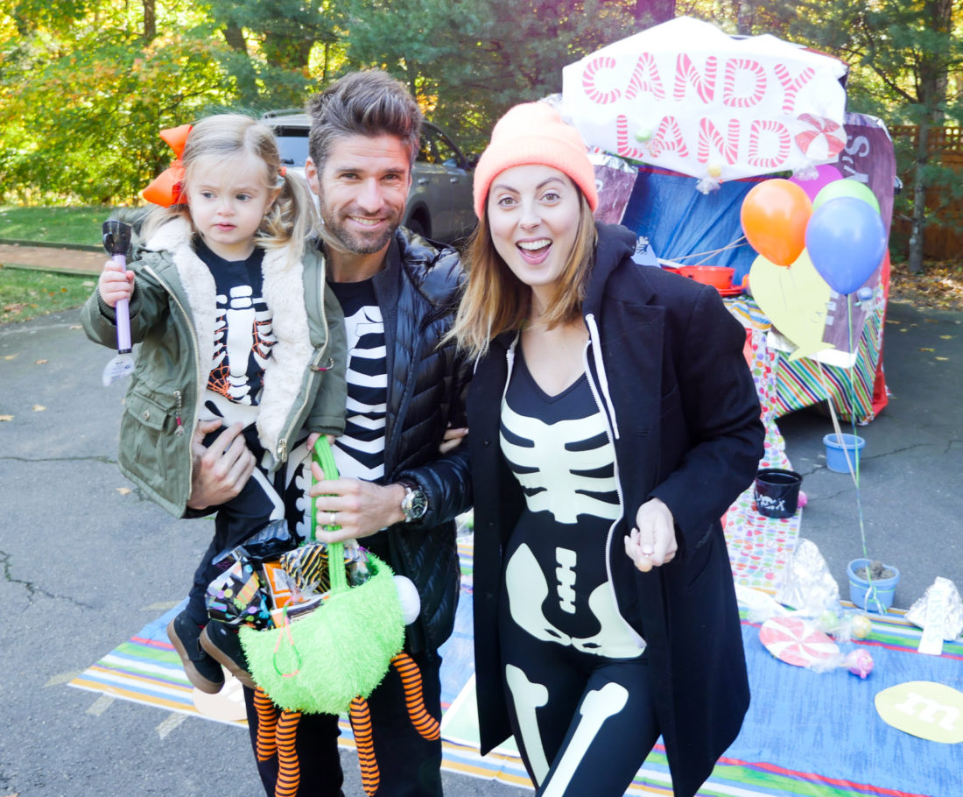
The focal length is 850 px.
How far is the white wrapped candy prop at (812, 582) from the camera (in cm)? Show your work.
Endpoints: (806, 539), (806, 615)
True size ≈ 35.0 cm
Size in pixels = 615 - 539 = 76 px
Depth = focal length × true size / size in pixels = 850 × 35.0 / 76 = 391.4 cm
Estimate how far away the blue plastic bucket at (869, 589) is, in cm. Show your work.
Endpoints: (873, 560), (873, 612)
True size ≈ 24.1 cm
Size in pixels = 612 - 560 = 52 px
Depth = focal length × true size / size in pixels = 850 × 24.1 / 52 = 393.9 cm
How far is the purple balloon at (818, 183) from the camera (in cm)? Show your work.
Endpoints: (802, 189), (833, 165)
True size ≈ 27.2 cm
Size in pixels = √((833 - 802)² + (189 - 165)²) = 39 px
Depth = focal length × true size / size in pixels = 850 × 27.2 / 39 = 592.8 cm
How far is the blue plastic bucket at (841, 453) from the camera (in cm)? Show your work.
Endpoints: (823, 443), (865, 443)
True size ≈ 27.3 cm
Size in pixels = 865 - 823 = 42 px
Depth = focal length × true size / size in pixels = 850 × 27.3 / 42 = 552.5 cm
